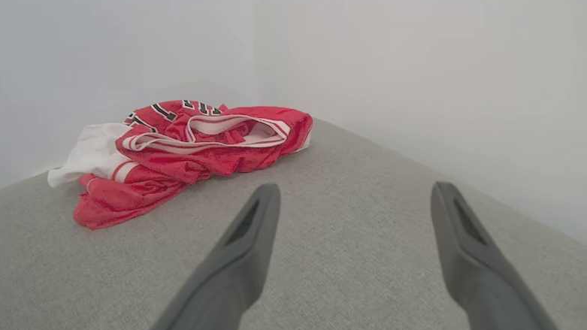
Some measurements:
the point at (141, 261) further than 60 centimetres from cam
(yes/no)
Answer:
no
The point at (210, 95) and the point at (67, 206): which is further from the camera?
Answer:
the point at (210, 95)
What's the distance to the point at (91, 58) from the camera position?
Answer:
roughly 83.1 centimetres
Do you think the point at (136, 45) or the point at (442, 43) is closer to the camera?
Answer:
the point at (442, 43)
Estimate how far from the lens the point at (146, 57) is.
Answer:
roughly 88.3 centimetres
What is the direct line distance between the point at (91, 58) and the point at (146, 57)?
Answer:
roughly 10.8 centimetres
